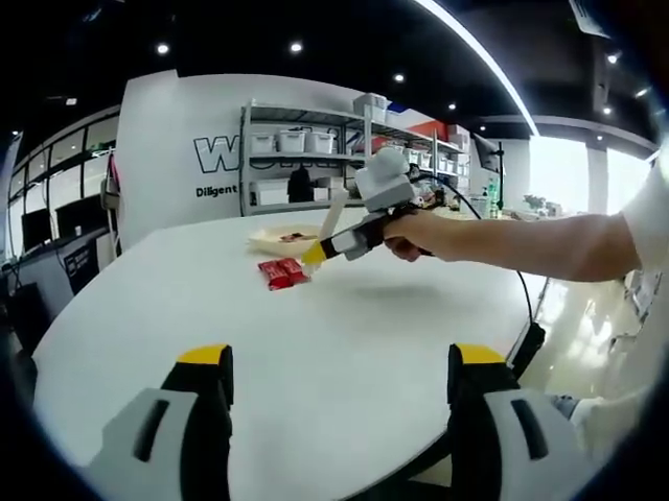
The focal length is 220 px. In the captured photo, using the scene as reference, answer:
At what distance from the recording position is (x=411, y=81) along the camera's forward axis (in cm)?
269.6

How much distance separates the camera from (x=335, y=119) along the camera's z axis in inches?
97.94

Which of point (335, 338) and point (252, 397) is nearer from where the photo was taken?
point (252, 397)

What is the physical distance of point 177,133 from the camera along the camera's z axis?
174.4 cm

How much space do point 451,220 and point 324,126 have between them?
3018mm

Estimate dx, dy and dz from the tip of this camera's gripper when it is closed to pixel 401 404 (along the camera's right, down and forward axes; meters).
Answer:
(0.053, 0.072, 0.017)

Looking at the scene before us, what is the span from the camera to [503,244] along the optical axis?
0.712 ft

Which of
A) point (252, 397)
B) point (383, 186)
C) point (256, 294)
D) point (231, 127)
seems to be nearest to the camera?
point (252, 397)

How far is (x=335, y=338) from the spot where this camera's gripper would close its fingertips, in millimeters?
115

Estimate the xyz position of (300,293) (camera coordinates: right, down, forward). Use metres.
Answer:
(-0.059, 0.064, 0.331)

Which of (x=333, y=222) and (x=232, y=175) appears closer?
(x=333, y=222)

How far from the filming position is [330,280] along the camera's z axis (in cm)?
38.1

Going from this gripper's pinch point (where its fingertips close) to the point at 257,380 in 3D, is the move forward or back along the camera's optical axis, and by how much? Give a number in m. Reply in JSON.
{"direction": "forward", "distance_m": 0.042}

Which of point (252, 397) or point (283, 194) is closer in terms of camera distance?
point (252, 397)

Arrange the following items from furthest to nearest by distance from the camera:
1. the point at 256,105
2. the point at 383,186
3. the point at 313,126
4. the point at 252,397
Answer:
the point at 313,126 → the point at 256,105 → the point at 383,186 → the point at 252,397

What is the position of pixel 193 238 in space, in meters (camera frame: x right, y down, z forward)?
(-0.553, -0.053, 0.711)

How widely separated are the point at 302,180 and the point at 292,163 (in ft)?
0.920

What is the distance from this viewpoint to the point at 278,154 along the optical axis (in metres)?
2.143

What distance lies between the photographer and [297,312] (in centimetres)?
28.2

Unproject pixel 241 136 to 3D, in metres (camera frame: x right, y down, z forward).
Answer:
(-1.172, -1.404, 2.218)

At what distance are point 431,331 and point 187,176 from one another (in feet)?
8.903

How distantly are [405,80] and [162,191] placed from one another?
3826 millimetres

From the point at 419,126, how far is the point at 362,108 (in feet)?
5.045

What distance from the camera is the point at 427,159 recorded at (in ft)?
10.311

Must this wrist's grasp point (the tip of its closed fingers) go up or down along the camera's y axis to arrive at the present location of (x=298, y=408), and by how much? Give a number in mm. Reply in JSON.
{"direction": "down", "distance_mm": 73}

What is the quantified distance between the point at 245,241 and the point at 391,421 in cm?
63.5

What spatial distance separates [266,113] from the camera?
2056 millimetres
